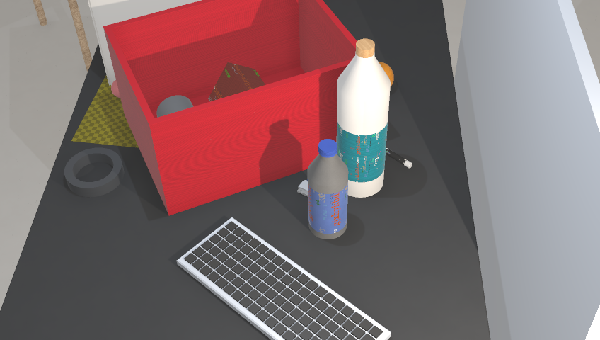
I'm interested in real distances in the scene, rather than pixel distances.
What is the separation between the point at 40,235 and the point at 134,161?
0.752 feet

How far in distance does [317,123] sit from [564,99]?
1.516 ft

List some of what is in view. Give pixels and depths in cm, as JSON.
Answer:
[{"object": "keyboard", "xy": [274, 289], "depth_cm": 129.9}]

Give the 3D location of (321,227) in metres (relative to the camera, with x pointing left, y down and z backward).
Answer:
(-0.037, 0.099, -1.368)

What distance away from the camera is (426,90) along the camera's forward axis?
1.661 meters

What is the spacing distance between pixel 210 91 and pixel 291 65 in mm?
186

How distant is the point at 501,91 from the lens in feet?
5.147

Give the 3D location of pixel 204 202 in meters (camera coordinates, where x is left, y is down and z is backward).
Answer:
(0.175, 0.060, -1.450)

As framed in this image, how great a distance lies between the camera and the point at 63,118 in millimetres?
2717

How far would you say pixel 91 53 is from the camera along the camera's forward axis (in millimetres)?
2970

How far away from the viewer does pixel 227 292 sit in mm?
1292

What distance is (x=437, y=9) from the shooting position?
6.115 feet

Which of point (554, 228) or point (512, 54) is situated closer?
point (554, 228)

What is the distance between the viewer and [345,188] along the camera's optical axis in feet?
4.328

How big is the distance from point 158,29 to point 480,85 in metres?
0.740

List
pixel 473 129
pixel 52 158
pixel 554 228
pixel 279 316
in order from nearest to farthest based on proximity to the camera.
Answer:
pixel 554 228 < pixel 279 316 < pixel 473 129 < pixel 52 158

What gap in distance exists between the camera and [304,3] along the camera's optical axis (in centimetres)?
157.5

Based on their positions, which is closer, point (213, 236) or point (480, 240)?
point (213, 236)
